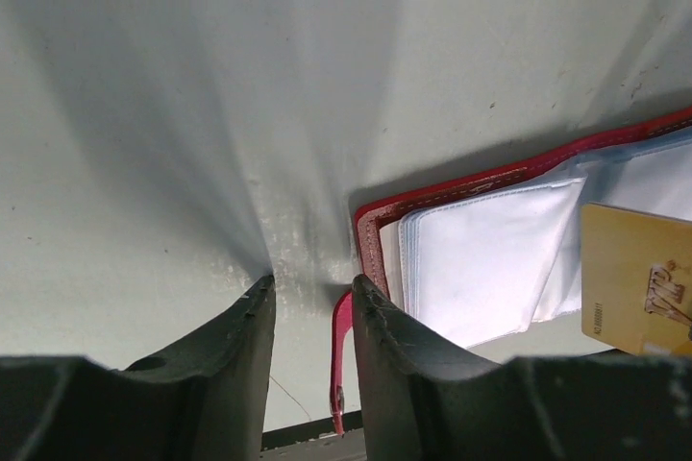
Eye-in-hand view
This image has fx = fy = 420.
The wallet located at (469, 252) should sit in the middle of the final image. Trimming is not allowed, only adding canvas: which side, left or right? right
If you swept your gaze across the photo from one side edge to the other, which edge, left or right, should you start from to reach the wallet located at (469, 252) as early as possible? right
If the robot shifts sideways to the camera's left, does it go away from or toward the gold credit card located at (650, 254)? away from
